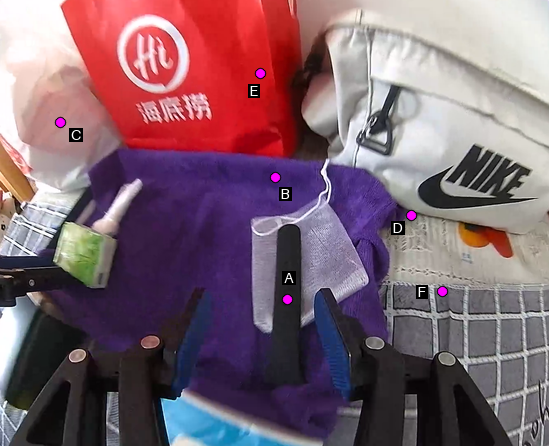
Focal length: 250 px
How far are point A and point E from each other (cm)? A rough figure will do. Just about 19 centimeters.
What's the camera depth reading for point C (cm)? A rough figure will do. Its depth is about 23 centimeters.
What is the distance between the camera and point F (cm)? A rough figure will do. It's about 18 centimeters away.
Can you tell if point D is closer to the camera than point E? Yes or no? no
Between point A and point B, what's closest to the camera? The nearer one is point A.
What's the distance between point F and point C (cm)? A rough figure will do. 47 centimeters
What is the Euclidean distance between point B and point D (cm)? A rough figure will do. My estimate is 15 centimeters.
